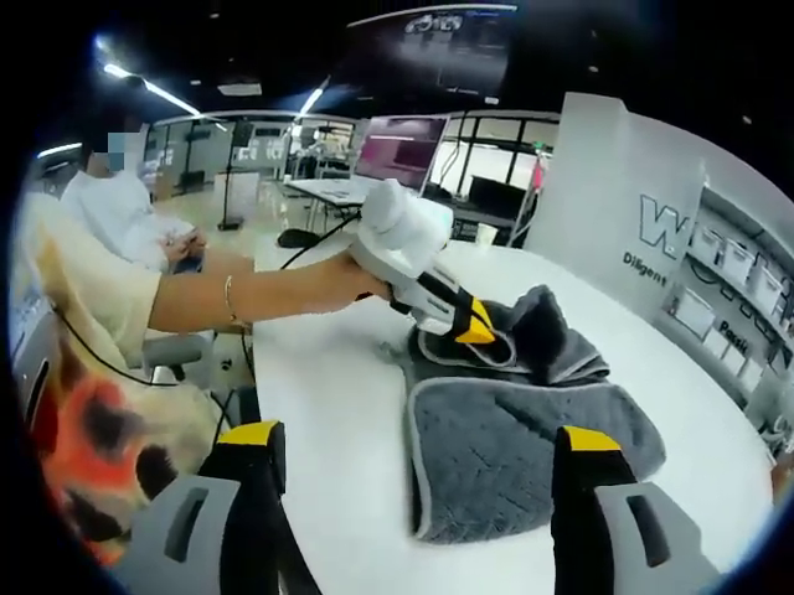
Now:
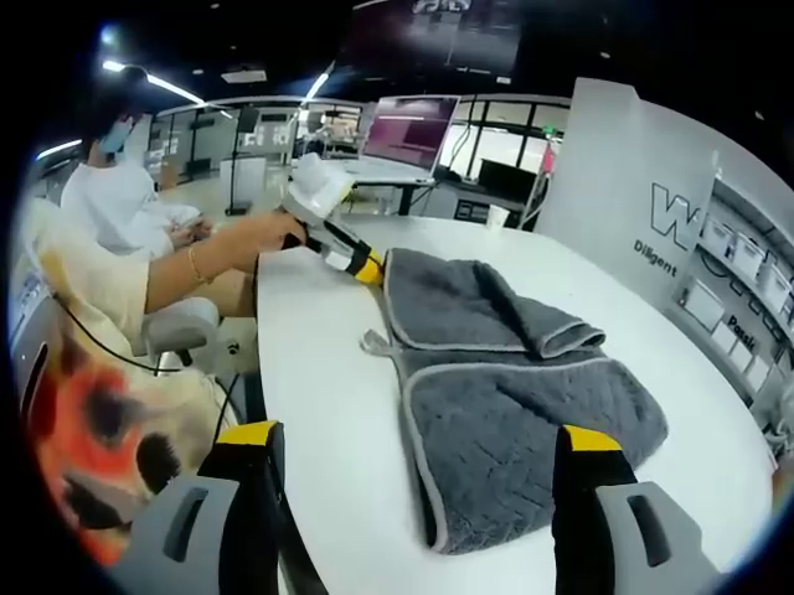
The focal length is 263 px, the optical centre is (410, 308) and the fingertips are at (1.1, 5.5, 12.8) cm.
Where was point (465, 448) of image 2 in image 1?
[458, 450]
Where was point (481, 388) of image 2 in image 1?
[481, 401]
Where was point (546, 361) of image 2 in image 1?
[546, 384]
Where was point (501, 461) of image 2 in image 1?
[491, 465]
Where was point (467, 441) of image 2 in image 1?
[461, 445]
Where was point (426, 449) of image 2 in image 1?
[422, 448]
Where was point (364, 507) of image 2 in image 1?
[359, 500]
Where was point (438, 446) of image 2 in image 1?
[433, 446]
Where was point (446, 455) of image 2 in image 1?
[439, 454]
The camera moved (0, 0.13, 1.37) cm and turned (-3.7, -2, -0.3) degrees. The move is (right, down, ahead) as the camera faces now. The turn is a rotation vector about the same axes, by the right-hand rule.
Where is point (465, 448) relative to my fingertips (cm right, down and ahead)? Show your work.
Same point in image 1: (458, 450)
Lens distortion: too large to triangulate
Estimated depth ~ 17.1 cm
Right of the camera ~ 4.1 cm
Down from the camera ~ 10.4 cm
Offset = (right, down, depth) - fingertips = (4.1, 10.4, 17.1) - (1.1, 5.5, 12.8) = (3.0, 4.9, 4.3) cm
Between the fingers? no
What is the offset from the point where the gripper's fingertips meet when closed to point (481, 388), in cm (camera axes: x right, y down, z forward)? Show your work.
Same point in image 1: (481, 401)
Lens distortion: small
With the camera's turn undone = (481, 401) rotated by (3.7, 2, 0.3) degrees = (489, 383)
Disparity in x = 489 - 481 = 8 px, too small to triangulate
Estimated depth ~ 23.1 cm
Right of the camera ~ 6.7 cm
Down from the camera ~ 7.5 cm
Offset = (right, down, depth) - fingertips = (6.7, 7.5, 23.1) - (1.1, 5.5, 12.8) = (5.6, 2.0, 10.3) cm
Between the fingers? no
